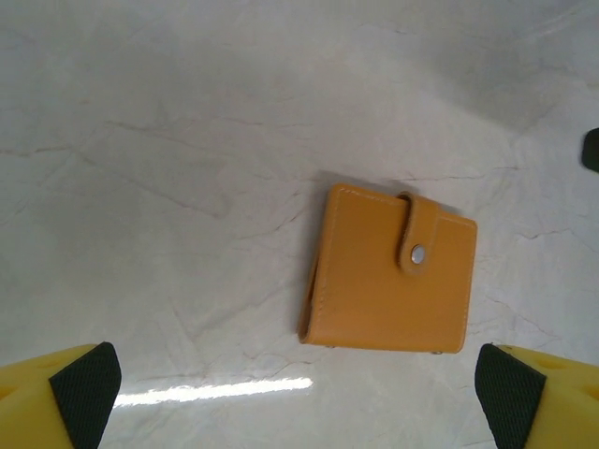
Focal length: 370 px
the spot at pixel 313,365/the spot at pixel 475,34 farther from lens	spot at pixel 475,34
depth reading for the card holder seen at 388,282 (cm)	18
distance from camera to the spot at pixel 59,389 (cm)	7
